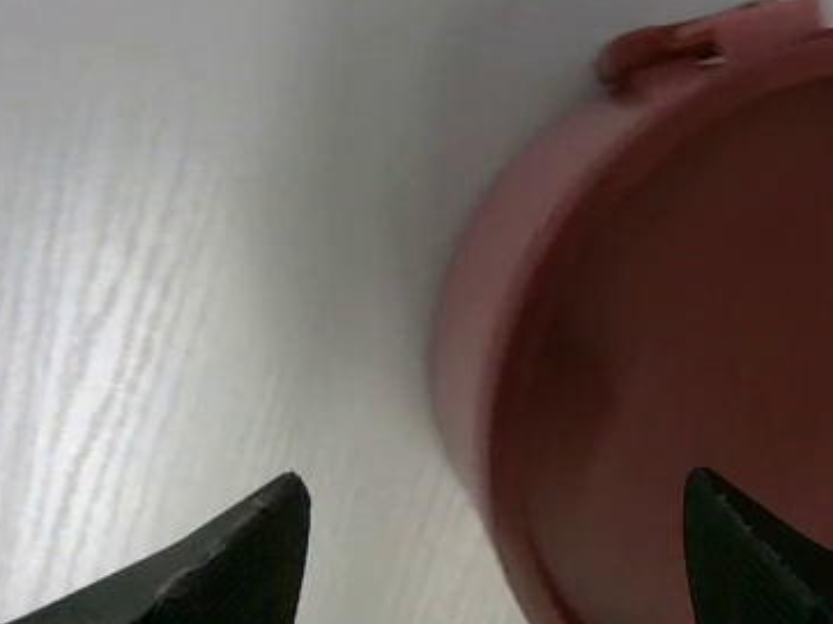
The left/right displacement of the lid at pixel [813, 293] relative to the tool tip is 0.06 m to the right.
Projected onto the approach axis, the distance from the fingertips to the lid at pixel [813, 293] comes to 0.04 m.
